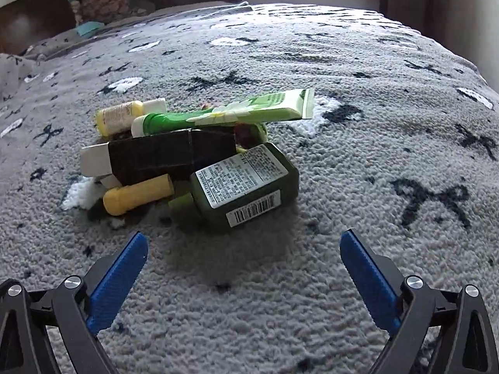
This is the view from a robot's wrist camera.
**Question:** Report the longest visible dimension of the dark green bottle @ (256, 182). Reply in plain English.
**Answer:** Taking its longest dimension, the dark green bottle @ (256, 182) measures about 3.4 in.

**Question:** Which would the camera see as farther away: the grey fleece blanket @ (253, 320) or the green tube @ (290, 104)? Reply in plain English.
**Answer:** Depth comparison of the grey fleece blanket and the green tube @ (290, 104): the farther is the green tube.

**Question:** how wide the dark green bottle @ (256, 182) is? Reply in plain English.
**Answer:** The dark green bottle @ (256, 182) has a width of 1.6 in.

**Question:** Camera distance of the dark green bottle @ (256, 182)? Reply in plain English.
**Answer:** The distance from the camera to the dark green bottle @ (256, 182) comes out to 5.4 in.

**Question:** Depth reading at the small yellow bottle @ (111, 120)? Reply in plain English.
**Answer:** The estimated depth of the small yellow bottle @ (111, 120) from the camera is 8.9 in.

